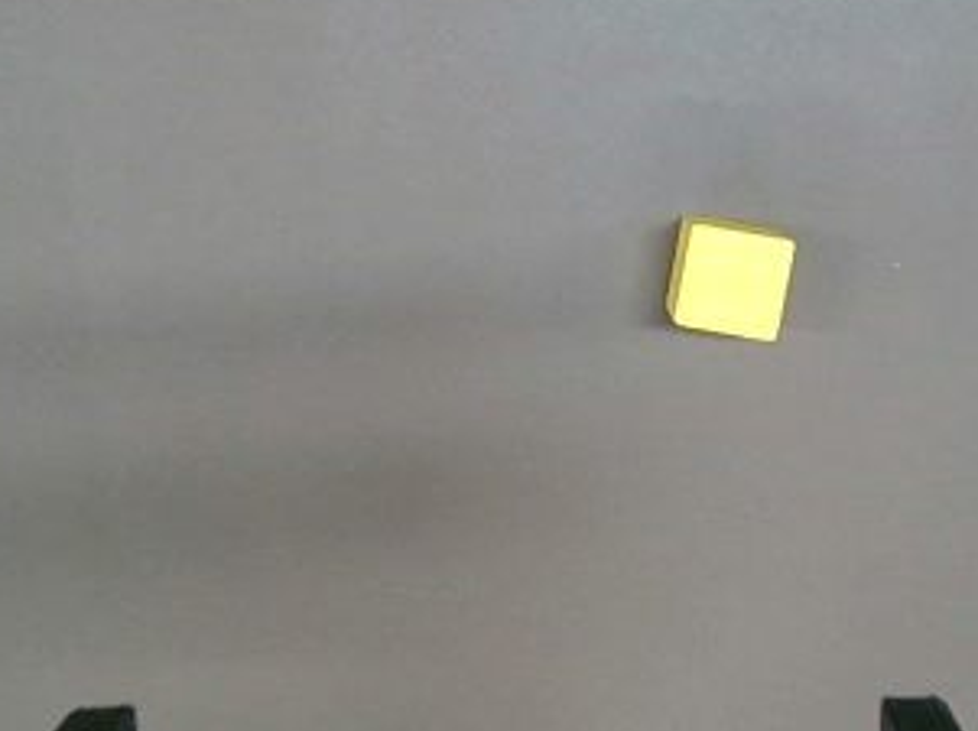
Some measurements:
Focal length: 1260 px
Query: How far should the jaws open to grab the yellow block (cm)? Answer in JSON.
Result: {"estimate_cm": 5.6}
